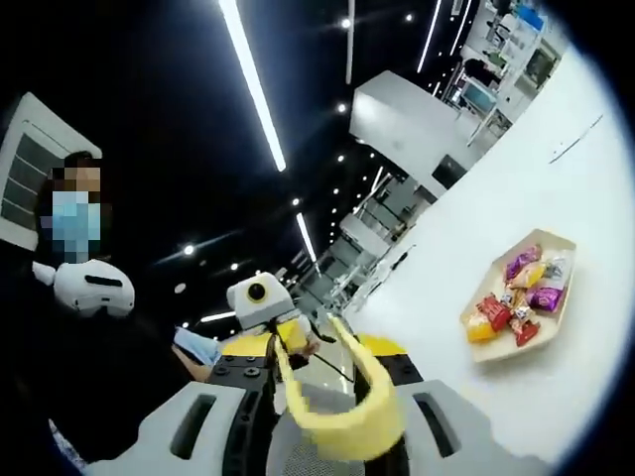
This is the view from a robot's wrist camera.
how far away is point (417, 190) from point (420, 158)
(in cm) About 86.5 centimeters.
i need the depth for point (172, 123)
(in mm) Maybe 1498 millimeters.
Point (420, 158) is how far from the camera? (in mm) Approximately 2680 millimeters.
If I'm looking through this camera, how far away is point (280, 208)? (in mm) Approximately 4038 millimeters.
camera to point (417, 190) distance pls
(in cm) It's about 343.0 centimeters away.
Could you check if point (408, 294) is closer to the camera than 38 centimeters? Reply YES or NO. NO
